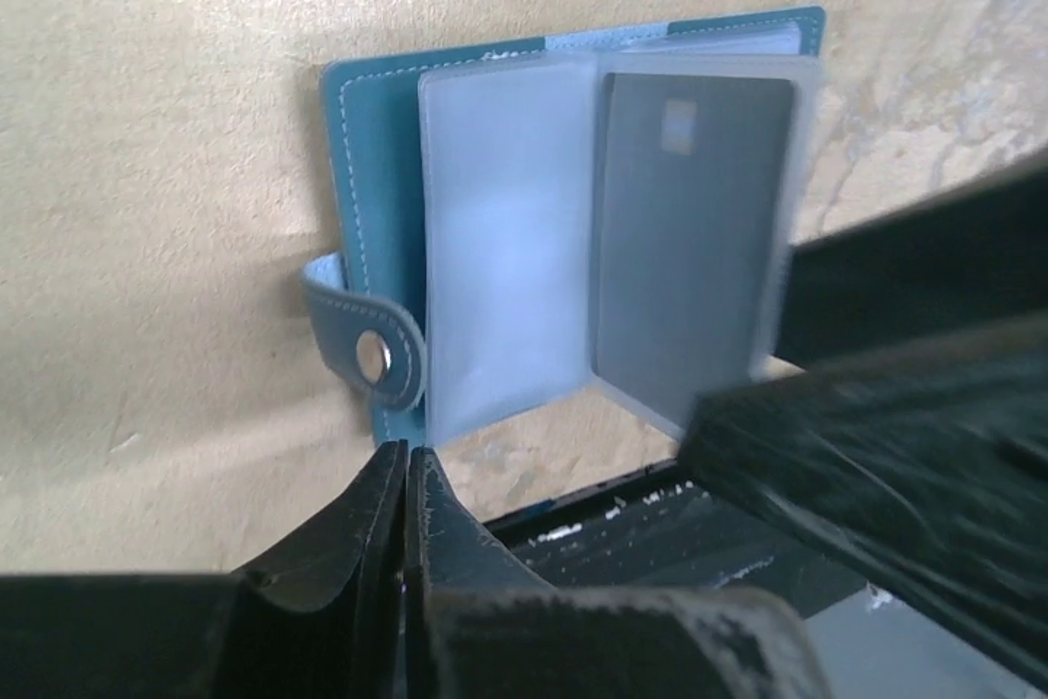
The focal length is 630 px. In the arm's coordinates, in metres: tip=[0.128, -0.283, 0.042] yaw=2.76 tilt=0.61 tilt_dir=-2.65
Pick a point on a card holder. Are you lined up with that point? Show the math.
Card holder: pixel (481, 306)
Going straight down, the gripper lands at: (361, 396)
Gap right in the picture ≈ 0.027 m
Gap up in the picture ≈ 0.028 m
Picture right, in the arm's axes = (cos(yaw), sin(yaw)) = (cos(2.76), sin(2.76)) = (-0.928, 0.372)
Picture up, in the arm's axes = (-sin(yaw), cos(yaw)) = (-0.372, -0.928)
Move = gap right × picture right + gap up × picture up = 0.027 × (-0.928, 0.372) + 0.028 × (-0.372, -0.928) = (-0.035, -0.016) m
Goal = tip + move = (0.128, -0.283) + (-0.035, -0.016) = (0.093, -0.299) m
Length of the move = √((-0.035)² + (-0.016)²) = 0.038 m
Lined up (within 0.02 m)? 0.038 ≥ 0.02, so no
